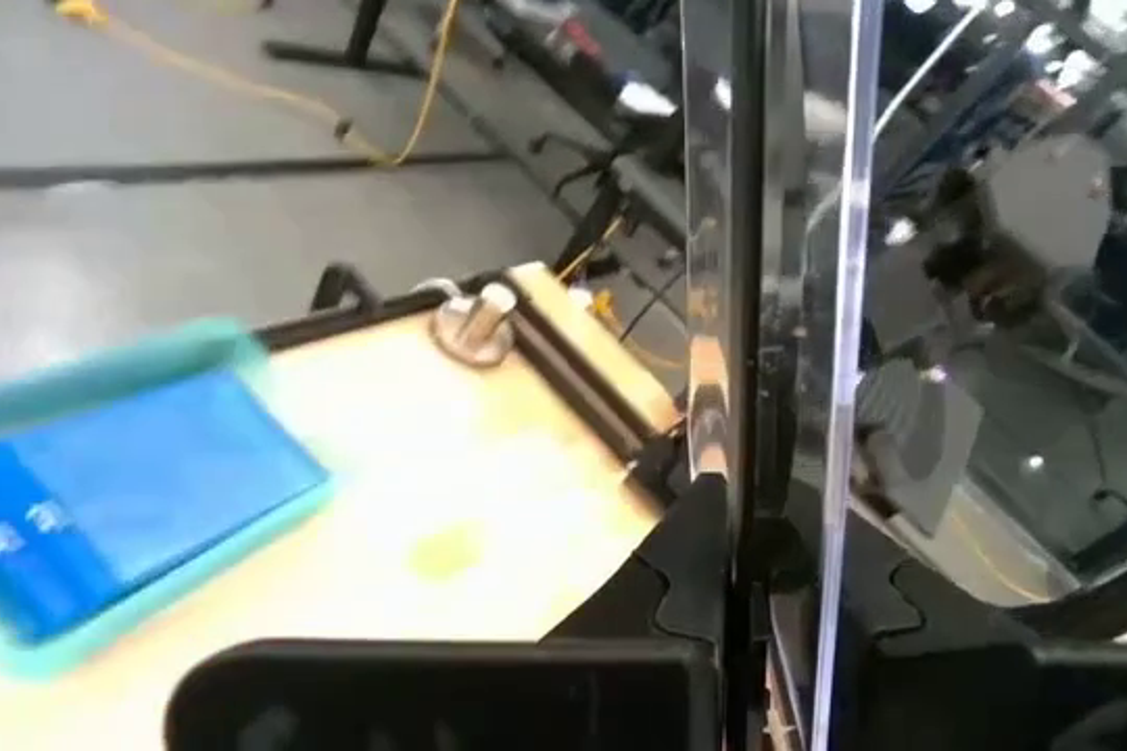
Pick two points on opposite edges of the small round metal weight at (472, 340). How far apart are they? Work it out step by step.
Real span ≈ 8.2 cm
Edges: (472, 297), (472, 366)
Span in pixels = 366 − 297 = 69 px
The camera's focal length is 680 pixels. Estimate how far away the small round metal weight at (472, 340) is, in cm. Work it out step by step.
Distance = focal length × real span ÷ span in pixels = 680 × 8.2 ÷ 69 = 80.8 cm
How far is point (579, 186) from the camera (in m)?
3.456
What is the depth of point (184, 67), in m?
2.321
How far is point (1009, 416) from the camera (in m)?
3.629
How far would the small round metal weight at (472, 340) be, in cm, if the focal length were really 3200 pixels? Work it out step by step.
Distance = focal length × real span ÷ span in pixels = 3200 × 8.2 ÷ 69 = 380.3 cm
